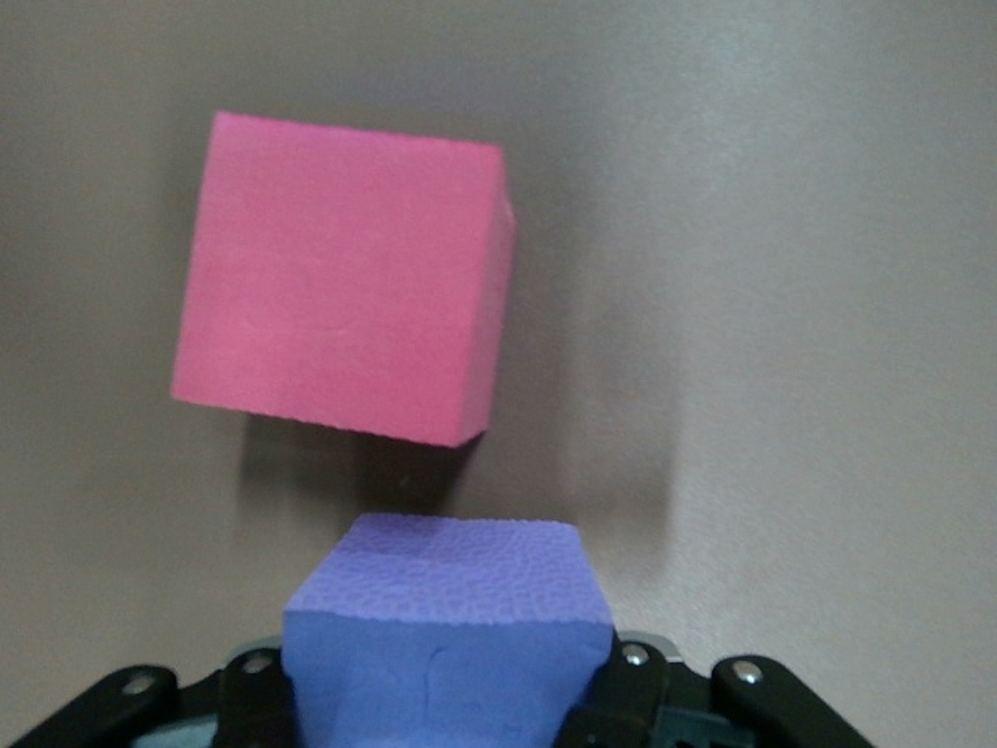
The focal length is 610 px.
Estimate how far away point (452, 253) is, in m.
0.113
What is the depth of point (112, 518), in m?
0.182
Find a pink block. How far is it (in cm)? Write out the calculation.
Position in the image: (351, 264)
Edges: (327, 425), (370, 133)
Size in pixels = sqrt((370 - 327)**2 + (425 - 133)**2) = 295 px
Physical size ~ 5.6 cm
Depth = focal length * physical size / size in pixels = 610 * 5.6 / 295 = 11.6 cm
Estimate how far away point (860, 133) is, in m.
0.166
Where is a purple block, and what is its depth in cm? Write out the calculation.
Position in the image: (438, 631)
Edges: (284, 631), (611, 631)
Size in pixels = 611 - 284 = 327 px
Physical size ~ 5.8 cm
Depth = focal length * physical size / size in pixels = 610 * 5.8 / 327 = 10.8 cm
